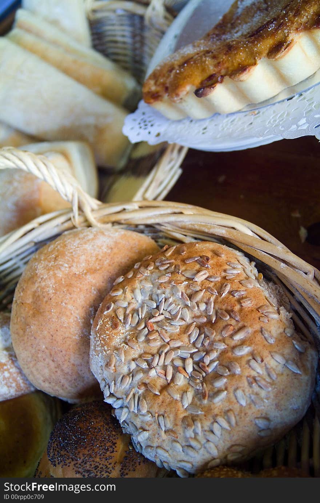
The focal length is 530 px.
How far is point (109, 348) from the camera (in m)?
0.274
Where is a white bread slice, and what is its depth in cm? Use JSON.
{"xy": [79, 67], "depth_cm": 42.1}
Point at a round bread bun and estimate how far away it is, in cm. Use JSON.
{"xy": [69, 306], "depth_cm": 29.5}
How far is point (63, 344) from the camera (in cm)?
29.5
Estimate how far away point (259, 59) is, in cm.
29.4
